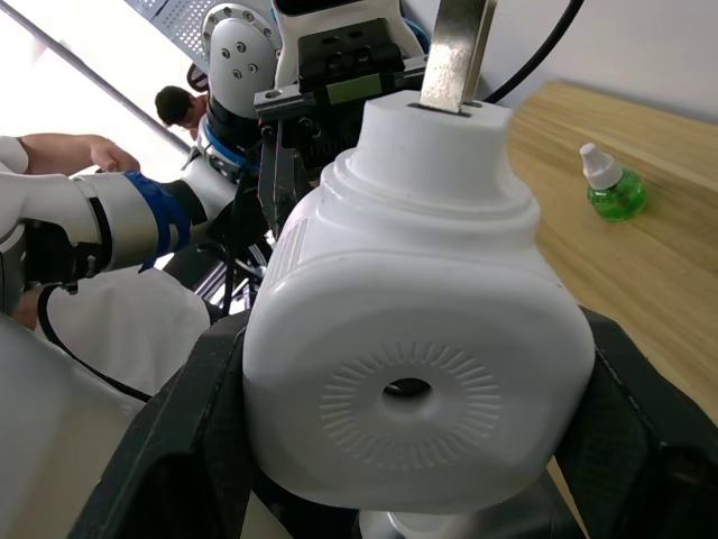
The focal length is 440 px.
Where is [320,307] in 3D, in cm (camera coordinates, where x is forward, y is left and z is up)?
(6.3, 0.5, -0.6)

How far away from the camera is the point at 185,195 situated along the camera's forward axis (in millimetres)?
339

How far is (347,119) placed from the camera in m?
0.170

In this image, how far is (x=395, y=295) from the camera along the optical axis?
0.062 m

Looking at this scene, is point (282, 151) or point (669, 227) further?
point (669, 227)

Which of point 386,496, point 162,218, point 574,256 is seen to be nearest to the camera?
point 386,496

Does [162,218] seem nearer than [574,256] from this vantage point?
Yes

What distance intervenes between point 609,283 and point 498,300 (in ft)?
1.299

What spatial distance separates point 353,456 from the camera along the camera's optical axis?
7.9cm

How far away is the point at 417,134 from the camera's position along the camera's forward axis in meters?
0.063

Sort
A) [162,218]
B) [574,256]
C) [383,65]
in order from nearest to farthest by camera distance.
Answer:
[383,65]
[162,218]
[574,256]

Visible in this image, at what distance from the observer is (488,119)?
0.065 meters

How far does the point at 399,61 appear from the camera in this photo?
0.516 ft

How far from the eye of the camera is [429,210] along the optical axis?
6.4cm

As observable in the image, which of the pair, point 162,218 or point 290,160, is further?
point 162,218

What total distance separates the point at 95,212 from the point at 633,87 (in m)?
0.528

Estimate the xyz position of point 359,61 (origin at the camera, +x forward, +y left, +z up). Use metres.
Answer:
(0.156, -0.001, 0.073)

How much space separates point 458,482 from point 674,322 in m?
0.343

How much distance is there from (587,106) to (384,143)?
592mm

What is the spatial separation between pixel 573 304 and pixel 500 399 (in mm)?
19

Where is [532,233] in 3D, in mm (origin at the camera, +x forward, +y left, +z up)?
(68, -27, 5)

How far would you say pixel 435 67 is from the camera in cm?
6.9

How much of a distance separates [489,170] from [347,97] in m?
0.111
